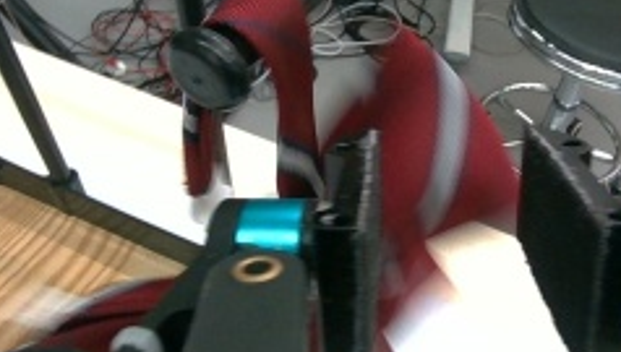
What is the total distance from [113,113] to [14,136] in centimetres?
5.4

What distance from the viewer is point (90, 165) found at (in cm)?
32.9

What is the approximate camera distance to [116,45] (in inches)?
59.90

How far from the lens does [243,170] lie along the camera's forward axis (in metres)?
0.337

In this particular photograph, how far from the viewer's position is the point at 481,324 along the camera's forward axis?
0.262 meters

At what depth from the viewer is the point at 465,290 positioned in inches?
10.80

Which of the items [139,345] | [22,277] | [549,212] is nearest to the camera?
[139,345]

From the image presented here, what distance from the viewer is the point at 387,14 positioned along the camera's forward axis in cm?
167.8

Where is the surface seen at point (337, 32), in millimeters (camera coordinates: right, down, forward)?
(87, -435, 1712)

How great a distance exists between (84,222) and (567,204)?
247 millimetres

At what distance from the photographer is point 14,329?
24.8 centimetres

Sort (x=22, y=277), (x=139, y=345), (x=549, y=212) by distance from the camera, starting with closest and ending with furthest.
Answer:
1. (x=139, y=345)
2. (x=549, y=212)
3. (x=22, y=277)

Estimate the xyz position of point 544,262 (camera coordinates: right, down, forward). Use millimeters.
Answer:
(40, 15, 93)

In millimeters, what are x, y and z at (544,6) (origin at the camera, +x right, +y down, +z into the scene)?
(399, -291, 914)

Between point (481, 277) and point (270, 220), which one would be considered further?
point (481, 277)

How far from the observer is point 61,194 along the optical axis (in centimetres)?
27.8

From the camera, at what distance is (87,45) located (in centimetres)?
151.7

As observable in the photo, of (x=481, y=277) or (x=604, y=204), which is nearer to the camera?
(x=604, y=204)

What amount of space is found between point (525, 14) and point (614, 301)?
94.3 centimetres

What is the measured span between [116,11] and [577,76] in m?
1.258

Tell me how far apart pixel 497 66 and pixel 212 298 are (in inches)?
63.50

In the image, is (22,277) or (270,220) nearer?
(270,220)

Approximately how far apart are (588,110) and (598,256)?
51.57 inches
